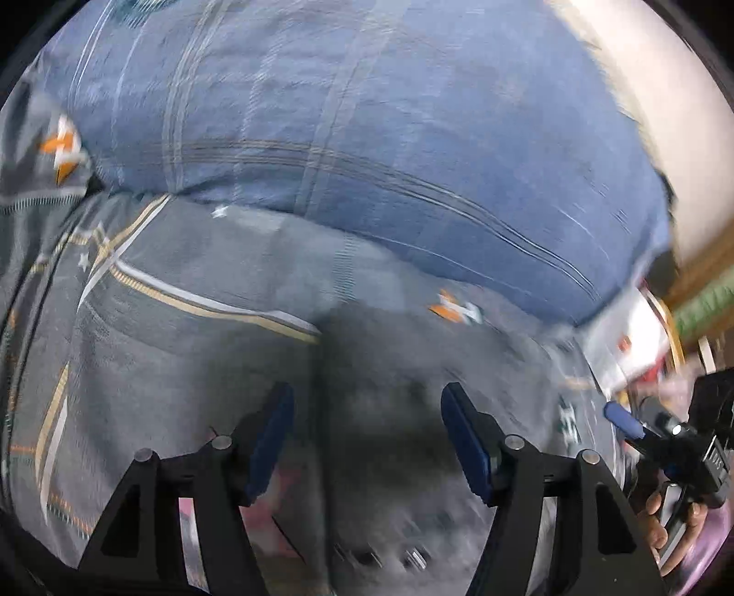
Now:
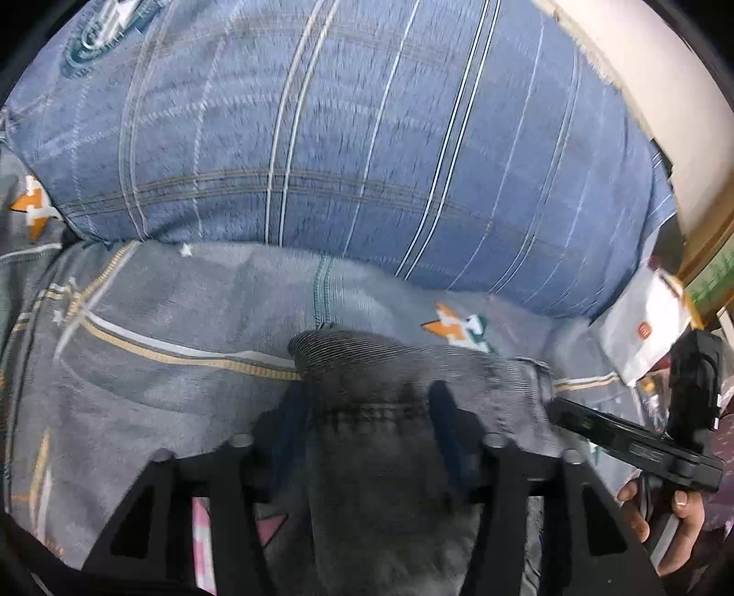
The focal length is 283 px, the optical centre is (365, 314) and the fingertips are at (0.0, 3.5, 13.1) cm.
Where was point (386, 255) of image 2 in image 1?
[403, 240]
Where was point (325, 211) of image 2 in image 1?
[357, 193]
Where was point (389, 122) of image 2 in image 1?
[429, 123]
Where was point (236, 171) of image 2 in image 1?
[280, 143]
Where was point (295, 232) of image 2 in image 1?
[326, 208]
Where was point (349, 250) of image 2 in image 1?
[370, 230]
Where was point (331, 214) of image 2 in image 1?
[362, 197]
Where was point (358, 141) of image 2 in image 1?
[397, 135]
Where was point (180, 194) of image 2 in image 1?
[221, 157]
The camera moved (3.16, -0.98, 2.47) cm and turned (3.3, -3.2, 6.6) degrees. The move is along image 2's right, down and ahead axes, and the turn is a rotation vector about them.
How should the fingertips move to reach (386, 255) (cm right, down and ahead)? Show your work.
Same point in image 1: (403, 240)
Lens distortion: small
Corrected for the turn = (403, 240) rotated by (-3.3, 3.2, -6.6) degrees = (411, 252)
Disparity in x = 411 - 386 = 25 px
Pixels from centre = 411 - 365 = 46 px
Depth = (focal length * move right - pixels from centre * move ahead) / disparity = (283 * 3.16 - 46 * 2.47) / 25 = (894.28 - 113.62) / 25 = 780.66 / 25 = 31.2 cm
Right of the camera = (x - centre x) * depth / focal length = (386 - 365) * 31.2 / 283 = 2.3 cm
Down from the camera = (y - centre y) * depth / focal length = (255 - 314) * 31.2 / 283 = -6.5 cm
Offset = (right, down, depth) - fingertips = (2.3, -6.5, 31.2) - (0.0, 3.5, 13.1) = (2.3, -10.0, 18.1) cm
Is that point where the fingertips would close? no
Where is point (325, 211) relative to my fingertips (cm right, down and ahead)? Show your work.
Same point in image 1: (357, 193)
Lens distortion: small
Corrected for the turn = (357, 193) rotated by (-3.3, 3.2, -6.6) degrees = (360, 213)
Disparity in x = 360 - 325 = 35 px
Pixels from centre = 360 - 365 = -5 px
Depth = (focal length * move right - pixels from centre * move ahead) / disparity = (283 * 3.16 - (-5) * 2.47) / 35 = (894.28 - (-12.35)) / 35 = 906.63 / 35 = 25.9 cm
Right of the camera: about -3.8 cm
Down from the camera: about -10.0 cm
Offset = (right, down, depth) - fingertips = (-3.8, -10.0, 25.9) - (0.0, 3.5, 13.1) = (-3.8, -13.5, 12.8) cm
Is that point where the fingertips would close? no
